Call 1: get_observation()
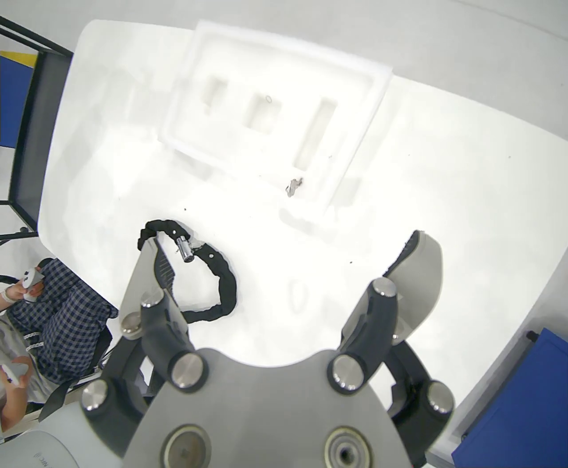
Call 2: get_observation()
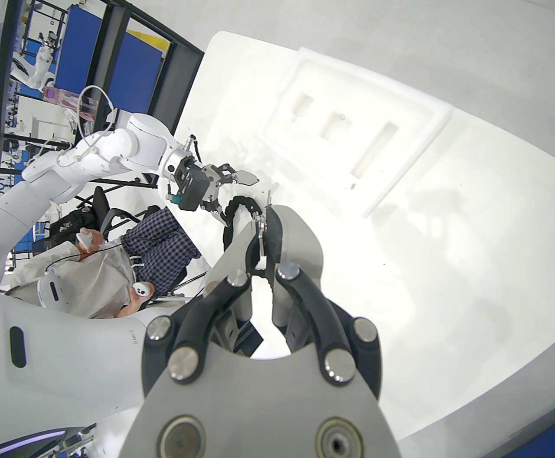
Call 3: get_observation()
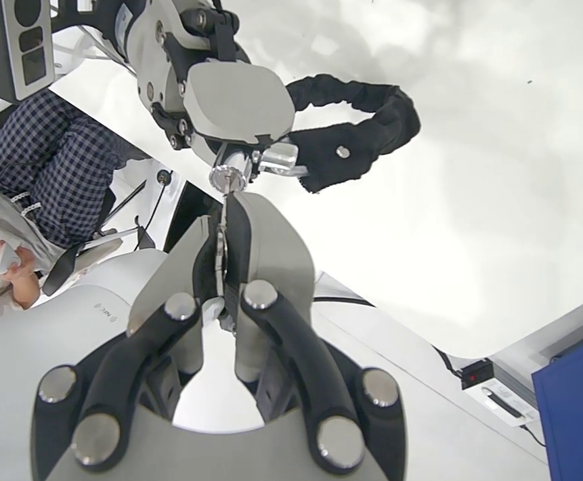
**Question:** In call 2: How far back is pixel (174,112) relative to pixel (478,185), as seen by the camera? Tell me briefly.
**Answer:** Behind pixel (478,185), at a greater camera distance, sits pixel (174,112), by 32.9 in.

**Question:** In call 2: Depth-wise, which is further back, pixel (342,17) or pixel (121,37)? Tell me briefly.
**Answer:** Of the pair pixel (342,17) and pixel (121,37), the one farther out is pixel (342,17).

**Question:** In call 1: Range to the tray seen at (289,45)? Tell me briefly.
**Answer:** Along the camera's viewing axis, the tray seen at (289,45) is 11.1 in out.

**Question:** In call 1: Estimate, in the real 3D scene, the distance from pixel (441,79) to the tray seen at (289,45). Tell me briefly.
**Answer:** The vector from pixel (441,79) to the tray seen at (289,45) has a length of 32.9 in.

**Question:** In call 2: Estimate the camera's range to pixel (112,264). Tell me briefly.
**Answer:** Pixel (112,264) has a depth from the camera of 37.9 in.

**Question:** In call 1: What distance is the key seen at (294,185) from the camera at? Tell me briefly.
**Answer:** The key seen at (294,185) is at a depth of 11.6 in.

